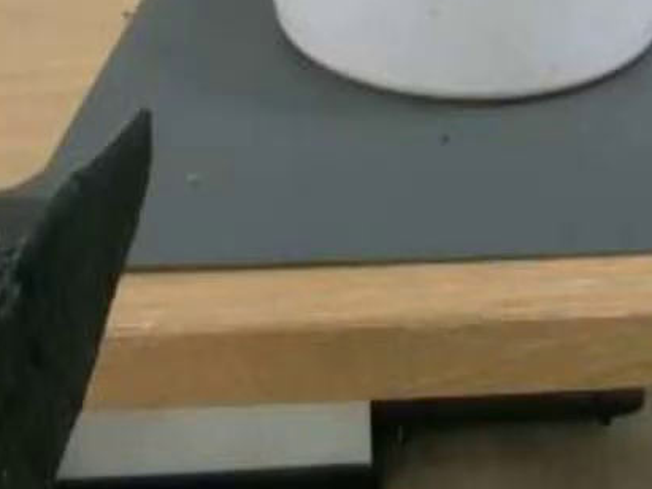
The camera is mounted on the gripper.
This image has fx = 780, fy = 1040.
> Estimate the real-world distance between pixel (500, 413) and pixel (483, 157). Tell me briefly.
The estimated distance from pixel (483, 157) to pixel (500, 413) is 105.2 centimeters.
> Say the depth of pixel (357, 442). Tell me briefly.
The range from the camera to pixel (357, 442) is 117.8 centimeters.
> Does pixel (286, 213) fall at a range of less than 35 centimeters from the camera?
Yes
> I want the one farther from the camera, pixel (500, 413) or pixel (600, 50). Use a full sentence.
Comparing pixel (600, 50) and pixel (500, 413), the more distant object is pixel (500, 413).
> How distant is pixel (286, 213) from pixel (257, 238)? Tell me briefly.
Going straight from pixel (257, 238) to pixel (286, 213) covers 1.4 centimeters.
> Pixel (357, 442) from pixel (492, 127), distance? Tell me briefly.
The 3D distance between pixel (357, 442) and pixel (492, 127) comes to 91.8 centimeters.
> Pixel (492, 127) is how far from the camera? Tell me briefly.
Along the camera's viewing axis, pixel (492, 127) is 29.6 centimeters out.
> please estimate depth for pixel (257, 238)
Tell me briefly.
In camera coordinates, pixel (257, 238) has a depth of 25.4 centimeters.
